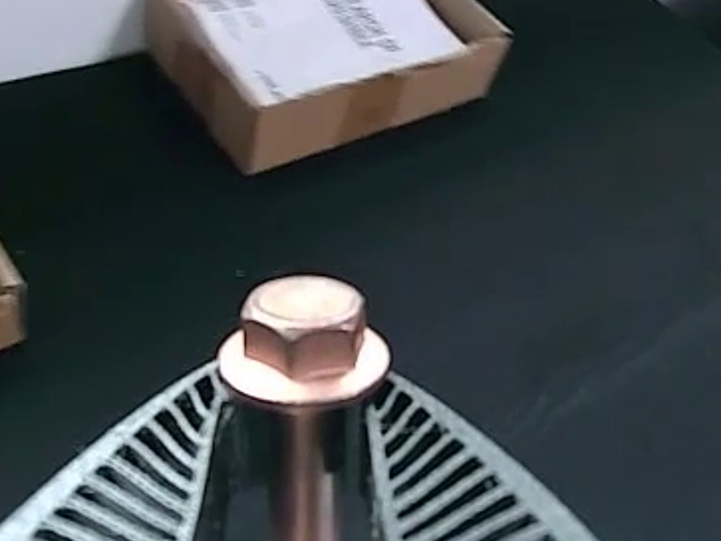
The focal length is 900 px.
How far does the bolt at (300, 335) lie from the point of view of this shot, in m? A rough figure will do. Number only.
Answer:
0.11
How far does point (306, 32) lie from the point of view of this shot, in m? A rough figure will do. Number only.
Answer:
0.53
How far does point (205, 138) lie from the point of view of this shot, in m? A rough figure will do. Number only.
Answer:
0.51
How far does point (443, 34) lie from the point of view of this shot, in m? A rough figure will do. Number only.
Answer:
0.57
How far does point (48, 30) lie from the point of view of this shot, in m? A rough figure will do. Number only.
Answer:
0.50
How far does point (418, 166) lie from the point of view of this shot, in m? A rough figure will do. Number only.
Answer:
0.55
